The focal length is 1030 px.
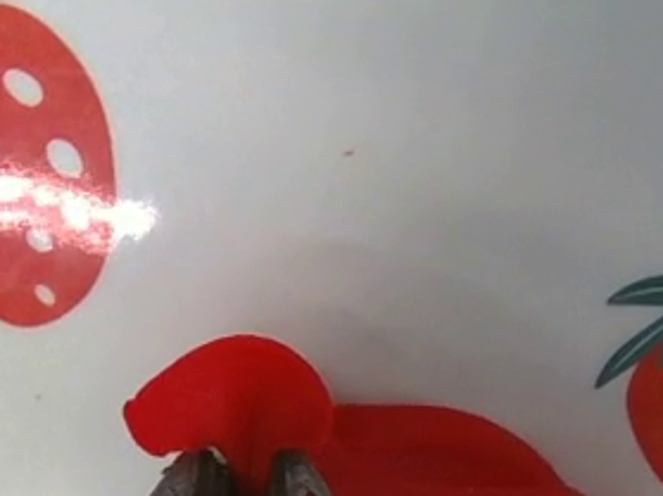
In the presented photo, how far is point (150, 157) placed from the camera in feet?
0.515

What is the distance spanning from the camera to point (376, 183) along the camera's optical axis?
0.157 meters

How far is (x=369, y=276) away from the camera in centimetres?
16.2

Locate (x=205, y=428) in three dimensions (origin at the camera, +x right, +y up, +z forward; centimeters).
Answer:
(-2.1, -3.0, 16.7)

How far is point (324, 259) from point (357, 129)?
0.021m

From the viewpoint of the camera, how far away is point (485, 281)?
16.1 centimetres

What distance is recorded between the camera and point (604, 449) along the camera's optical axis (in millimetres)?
169

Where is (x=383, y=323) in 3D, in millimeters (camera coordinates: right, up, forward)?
(8, -12, 164)

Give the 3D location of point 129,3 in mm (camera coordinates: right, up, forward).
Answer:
(-29, 35, 150)

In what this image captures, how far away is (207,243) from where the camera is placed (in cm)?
16.1

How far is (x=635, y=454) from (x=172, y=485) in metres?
0.083

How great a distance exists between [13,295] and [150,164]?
0.033 meters

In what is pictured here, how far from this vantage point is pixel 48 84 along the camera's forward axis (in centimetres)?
15.4

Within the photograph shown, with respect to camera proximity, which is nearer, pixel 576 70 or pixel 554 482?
pixel 576 70

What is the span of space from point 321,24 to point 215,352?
54 millimetres

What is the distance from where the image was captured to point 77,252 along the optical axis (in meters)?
0.162

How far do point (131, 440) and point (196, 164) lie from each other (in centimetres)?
5.0

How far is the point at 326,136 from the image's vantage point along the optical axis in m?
0.155

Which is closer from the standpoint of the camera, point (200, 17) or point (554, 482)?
point (200, 17)
